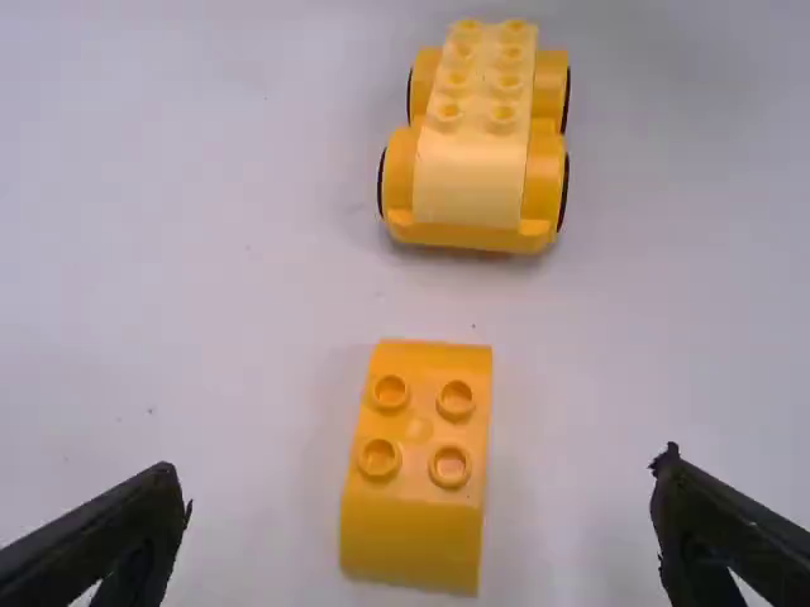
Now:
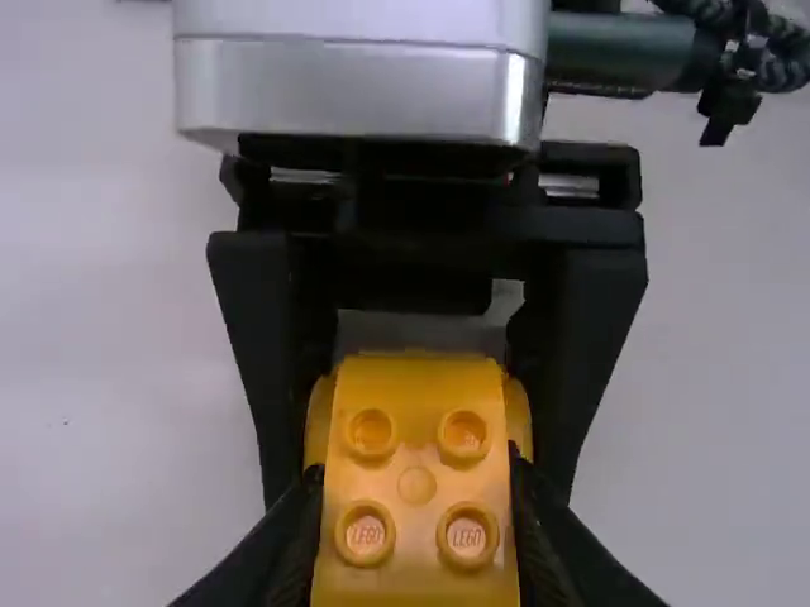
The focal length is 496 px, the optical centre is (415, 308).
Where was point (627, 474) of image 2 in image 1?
[668, 154]
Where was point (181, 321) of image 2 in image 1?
[352, 52]
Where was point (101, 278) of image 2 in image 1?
[299, 27]
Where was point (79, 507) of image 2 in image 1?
[284, 134]
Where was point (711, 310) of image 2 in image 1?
[780, 69]
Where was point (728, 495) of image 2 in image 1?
[749, 172]
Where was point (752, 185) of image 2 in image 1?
out of view
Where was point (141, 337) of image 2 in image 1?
[324, 58]
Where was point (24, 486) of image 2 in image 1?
[252, 122]
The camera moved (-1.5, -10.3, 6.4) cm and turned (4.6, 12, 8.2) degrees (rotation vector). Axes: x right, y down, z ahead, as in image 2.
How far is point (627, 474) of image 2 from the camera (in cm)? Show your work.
In image 1: (668, 154)
Lens distortion: small
With the camera's turn undone = (668, 154) rotated by (-4.6, -12, -8.2) degrees = (526, 182)
Disparity in y = 182 - 474 = -292 px
Pixels from centre = 182 - 308 = -126 px
Depth = (focal length * move down - pixels from centre * move ahead) / disparity = (496 * (-10.3) - (-126) * 6.4) / (-292) = (-5108.8 - (-806.4)) / (-292) = -4302.4 / (-292) = 14.7 cm
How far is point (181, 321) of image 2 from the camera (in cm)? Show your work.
In image 1: (352, 52)
Lens distortion: small
With the camera's turn undone = (352, 52) rotated by (-4.6, -12, -8.2) degrees = (212, 107)
Disparity in y = 107 - 321 = -214 px
Pixels from centre = 107 - 308 = -201 px
Depth = (focal length * move down - pixels from centre * move ahead) / disparity = (496 * (-10.3) - (-201) * 6.4) / (-214) = (-5108.8 - (-1286.4)) / (-214) = -3822.4 / (-214) = 17.9 cm
